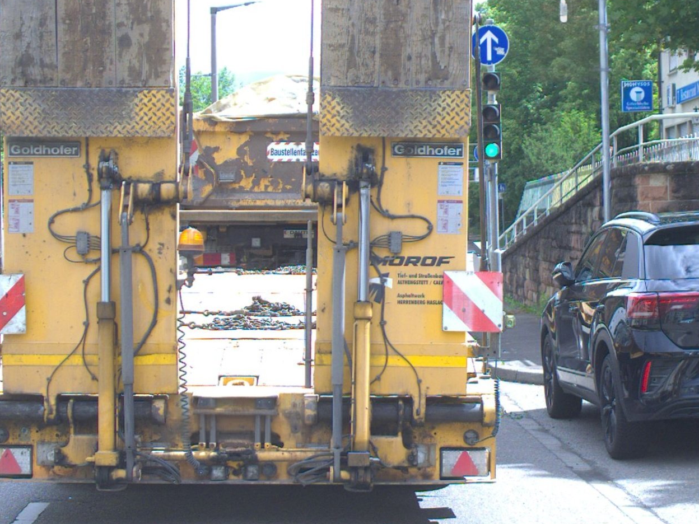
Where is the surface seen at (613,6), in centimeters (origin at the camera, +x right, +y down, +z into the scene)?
(270, -260, 1973)

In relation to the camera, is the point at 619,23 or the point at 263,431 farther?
the point at 619,23

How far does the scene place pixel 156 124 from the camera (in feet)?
29.2

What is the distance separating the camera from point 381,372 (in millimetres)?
8765

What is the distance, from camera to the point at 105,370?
913 cm

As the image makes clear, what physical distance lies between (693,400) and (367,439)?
3378 millimetres

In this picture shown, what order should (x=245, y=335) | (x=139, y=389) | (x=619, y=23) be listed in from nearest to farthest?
(x=139, y=389), (x=245, y=335), (x=619, y=23)

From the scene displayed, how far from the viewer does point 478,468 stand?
9.28 metres

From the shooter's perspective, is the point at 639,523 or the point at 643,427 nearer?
the point at 639,523

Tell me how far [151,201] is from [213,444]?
4.08 ft

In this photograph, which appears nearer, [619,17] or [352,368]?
[352,368]

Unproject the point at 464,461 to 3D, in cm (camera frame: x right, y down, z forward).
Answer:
(55, 95, 926)

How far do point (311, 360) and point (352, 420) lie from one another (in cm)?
102

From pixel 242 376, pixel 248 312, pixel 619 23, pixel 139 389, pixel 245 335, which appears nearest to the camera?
pixel 139 389

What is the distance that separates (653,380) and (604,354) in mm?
346

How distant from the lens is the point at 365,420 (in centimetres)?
892

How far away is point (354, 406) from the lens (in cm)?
907

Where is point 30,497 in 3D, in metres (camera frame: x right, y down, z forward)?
(-1.59, 1.17, 9.51)

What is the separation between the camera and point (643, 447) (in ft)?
39.3

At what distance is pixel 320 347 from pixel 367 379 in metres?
1.67

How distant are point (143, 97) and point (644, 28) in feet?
49.0

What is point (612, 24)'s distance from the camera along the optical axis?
19692 millimetres

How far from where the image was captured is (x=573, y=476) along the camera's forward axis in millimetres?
11794
